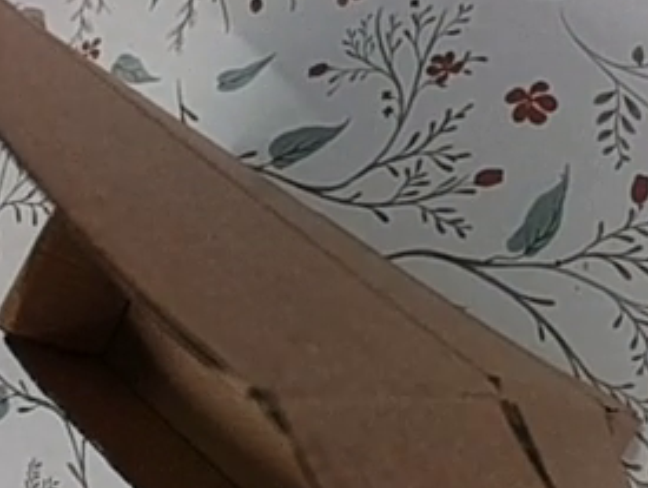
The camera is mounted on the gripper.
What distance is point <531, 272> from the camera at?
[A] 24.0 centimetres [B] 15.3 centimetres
A
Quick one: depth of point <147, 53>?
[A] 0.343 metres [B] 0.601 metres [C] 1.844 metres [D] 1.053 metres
A
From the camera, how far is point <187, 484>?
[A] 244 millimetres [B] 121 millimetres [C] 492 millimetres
A
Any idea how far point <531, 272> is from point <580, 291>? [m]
0.017 metres.
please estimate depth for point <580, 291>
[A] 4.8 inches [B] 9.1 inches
B
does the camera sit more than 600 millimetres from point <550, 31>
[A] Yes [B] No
B
